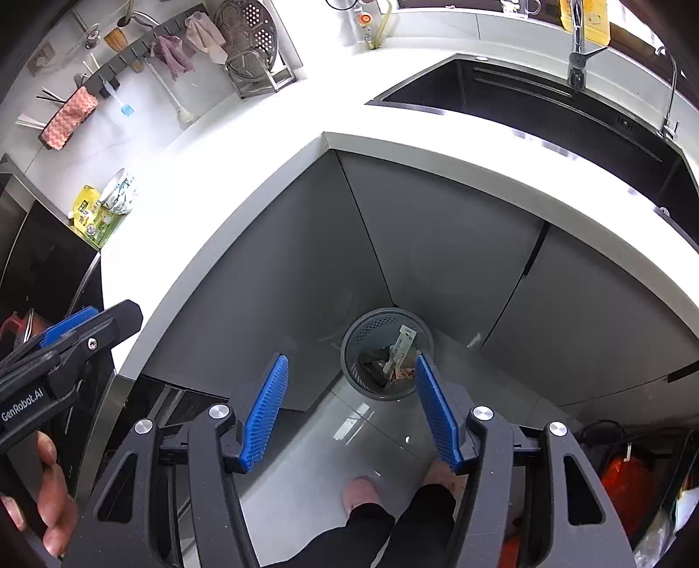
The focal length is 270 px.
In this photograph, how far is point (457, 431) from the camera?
69mm

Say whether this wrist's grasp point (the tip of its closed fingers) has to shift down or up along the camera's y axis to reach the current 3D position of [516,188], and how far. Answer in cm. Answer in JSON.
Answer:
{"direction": "up", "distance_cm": 15.2}

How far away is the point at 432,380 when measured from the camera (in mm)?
97

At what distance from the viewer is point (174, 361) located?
35.9 centimetres

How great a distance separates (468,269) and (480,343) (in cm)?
35.7

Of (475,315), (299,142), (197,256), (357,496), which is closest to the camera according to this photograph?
(197,256)

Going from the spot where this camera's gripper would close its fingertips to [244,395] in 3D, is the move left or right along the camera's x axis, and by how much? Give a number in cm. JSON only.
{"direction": "left", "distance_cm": 3.9}

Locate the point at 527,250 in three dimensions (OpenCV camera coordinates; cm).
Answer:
(24.5, -6.6, 31.0)

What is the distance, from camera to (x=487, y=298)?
1.631ft

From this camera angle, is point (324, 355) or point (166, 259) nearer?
point (166, 259)

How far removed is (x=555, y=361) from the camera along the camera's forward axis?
471 millimetres

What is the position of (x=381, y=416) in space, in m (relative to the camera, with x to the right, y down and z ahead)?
(0.105, 0.417, 0.876)

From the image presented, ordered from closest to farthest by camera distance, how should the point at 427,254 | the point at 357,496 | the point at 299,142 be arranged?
the point at 299,142 → the point at 427,254 → the point at 357,496

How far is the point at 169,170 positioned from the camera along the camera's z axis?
21.15 inches

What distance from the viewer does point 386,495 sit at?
2.426 feet

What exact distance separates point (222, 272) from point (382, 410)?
29.23 inches

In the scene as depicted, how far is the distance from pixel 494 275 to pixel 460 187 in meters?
0.19

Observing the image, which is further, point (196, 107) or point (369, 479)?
point (369, 479)

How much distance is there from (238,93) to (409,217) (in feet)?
2.44

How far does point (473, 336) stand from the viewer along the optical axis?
0.72 metres

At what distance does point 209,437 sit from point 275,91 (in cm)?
81.2

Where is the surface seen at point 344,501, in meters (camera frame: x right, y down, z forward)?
(-0.025, 0.703, 0.731)

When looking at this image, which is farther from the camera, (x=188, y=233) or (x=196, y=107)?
(x=196, y=107)

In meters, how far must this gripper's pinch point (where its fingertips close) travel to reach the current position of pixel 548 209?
0.26

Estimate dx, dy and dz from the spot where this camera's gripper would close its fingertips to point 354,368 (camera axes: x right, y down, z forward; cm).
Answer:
(0.7, 17.5, 65.8)

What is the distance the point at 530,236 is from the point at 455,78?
50.4 cm

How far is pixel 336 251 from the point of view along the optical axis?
56.4 centimetres
